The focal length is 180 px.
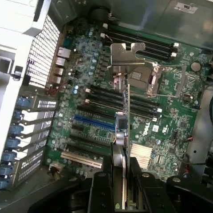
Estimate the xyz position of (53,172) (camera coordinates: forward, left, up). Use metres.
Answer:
(0.305, 0.093, -0.115)

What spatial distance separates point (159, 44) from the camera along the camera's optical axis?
1.170 ft

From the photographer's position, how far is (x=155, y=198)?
7.9cm

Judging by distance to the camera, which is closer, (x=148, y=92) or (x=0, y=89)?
(x=148, y=92)

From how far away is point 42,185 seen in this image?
11.82 inches

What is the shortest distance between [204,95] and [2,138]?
37.0cm

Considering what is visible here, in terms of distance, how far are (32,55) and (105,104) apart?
16.8 centimetres

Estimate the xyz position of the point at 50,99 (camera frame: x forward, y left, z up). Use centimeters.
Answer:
(32.1, 10.2, 1.2)

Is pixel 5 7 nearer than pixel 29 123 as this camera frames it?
No

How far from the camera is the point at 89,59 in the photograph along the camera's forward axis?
0.364 m

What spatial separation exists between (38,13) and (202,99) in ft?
1.104

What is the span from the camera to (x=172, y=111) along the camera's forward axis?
14.03 inches

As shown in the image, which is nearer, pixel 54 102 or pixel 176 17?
pixel 176 17

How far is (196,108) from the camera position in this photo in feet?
1.134

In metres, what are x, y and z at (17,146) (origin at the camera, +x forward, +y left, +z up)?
(0.257, 0.133, -0.060)

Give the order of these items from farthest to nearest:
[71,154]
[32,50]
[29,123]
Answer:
[71,154], [29,123], [32,50]

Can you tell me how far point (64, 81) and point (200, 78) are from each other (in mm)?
280

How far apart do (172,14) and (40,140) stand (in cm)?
31.6

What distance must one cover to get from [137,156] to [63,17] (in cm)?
29.4

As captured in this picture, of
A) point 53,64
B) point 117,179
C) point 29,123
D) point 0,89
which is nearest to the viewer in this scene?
point 117,179

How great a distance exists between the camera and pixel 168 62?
35.8cm

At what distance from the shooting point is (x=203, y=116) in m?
0.365

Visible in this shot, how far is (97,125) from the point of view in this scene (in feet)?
1.174
